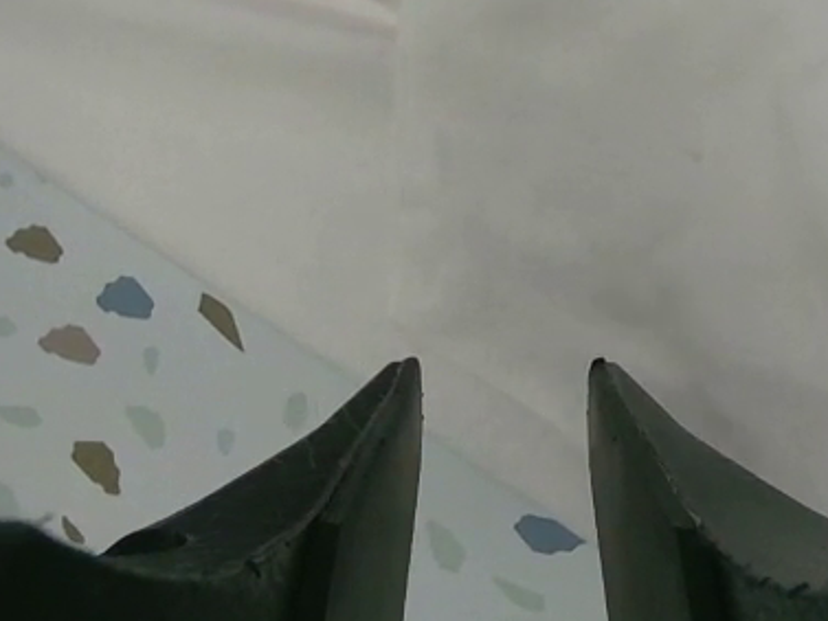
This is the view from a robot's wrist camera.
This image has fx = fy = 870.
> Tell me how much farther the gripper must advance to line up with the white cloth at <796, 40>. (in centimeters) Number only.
7.2
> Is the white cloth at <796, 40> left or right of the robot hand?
right
